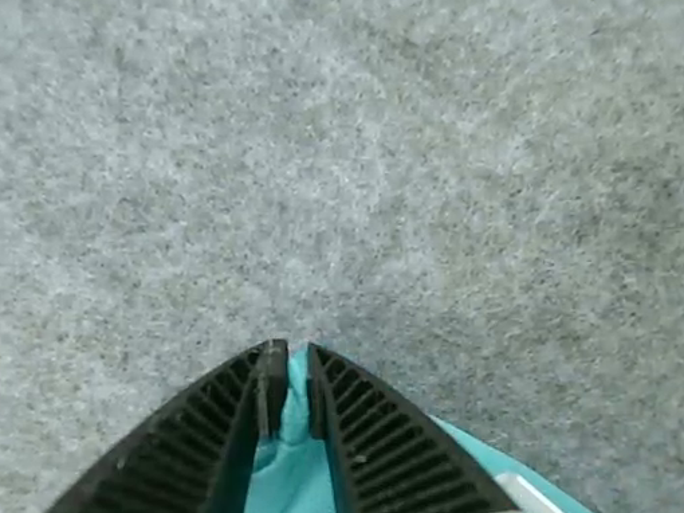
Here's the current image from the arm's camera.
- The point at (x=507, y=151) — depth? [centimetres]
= 13.9
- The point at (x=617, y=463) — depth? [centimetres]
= 15.0
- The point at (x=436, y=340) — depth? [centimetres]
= 14.4
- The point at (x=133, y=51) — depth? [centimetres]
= 13.2
